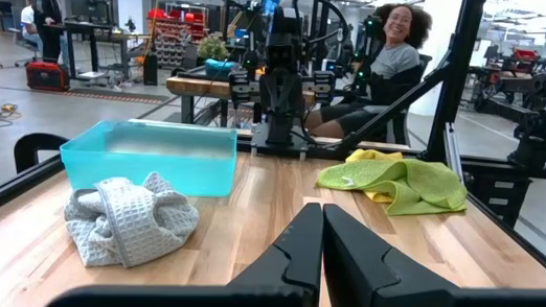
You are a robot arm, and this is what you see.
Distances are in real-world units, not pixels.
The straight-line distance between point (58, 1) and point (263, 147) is 16 ft.
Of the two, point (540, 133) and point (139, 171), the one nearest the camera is point (139, 171).
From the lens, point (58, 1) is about 15 ft away.
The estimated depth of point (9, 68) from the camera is 16 ft.
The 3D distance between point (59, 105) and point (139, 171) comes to 15 ft.
